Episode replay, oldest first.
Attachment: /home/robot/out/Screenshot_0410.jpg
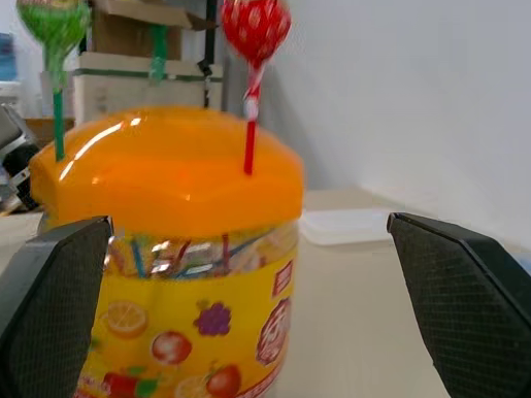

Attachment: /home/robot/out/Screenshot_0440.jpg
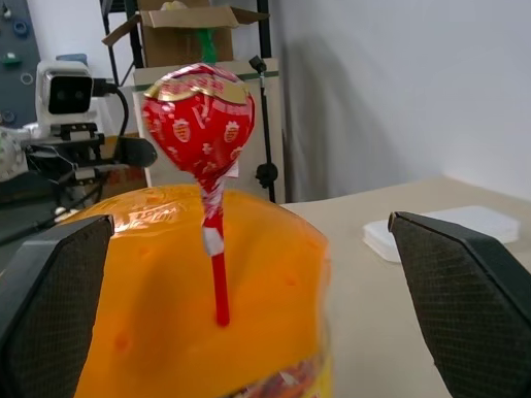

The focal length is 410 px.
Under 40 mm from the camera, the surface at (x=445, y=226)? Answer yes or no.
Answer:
no
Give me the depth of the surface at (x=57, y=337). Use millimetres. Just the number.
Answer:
67
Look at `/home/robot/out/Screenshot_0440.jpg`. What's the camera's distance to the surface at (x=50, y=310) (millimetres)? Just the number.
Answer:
65
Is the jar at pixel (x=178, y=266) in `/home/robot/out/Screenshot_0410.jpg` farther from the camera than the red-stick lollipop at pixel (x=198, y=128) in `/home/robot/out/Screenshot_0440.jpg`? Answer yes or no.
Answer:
yes
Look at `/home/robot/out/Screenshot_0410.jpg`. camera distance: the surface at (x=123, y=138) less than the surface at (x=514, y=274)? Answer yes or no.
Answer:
no
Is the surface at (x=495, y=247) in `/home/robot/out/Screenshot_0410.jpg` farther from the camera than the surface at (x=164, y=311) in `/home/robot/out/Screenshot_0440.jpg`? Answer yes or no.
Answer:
no
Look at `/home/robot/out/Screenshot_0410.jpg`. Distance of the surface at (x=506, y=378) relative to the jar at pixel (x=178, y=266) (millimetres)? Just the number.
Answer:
125
